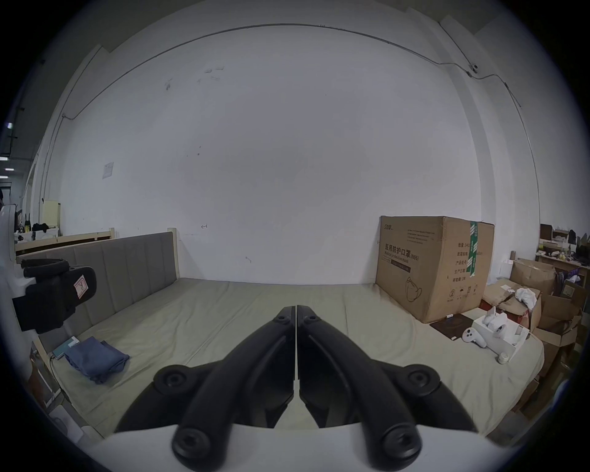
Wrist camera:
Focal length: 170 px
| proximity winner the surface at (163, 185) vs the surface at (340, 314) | surface at (340, 314) |
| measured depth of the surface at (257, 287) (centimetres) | 107.9 |
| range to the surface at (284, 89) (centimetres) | 103.2 |
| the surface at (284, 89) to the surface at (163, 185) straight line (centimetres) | 120.5 |
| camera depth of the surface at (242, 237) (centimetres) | 114.0 |
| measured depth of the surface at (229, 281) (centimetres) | 116.2 |
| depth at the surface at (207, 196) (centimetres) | 110.7 |
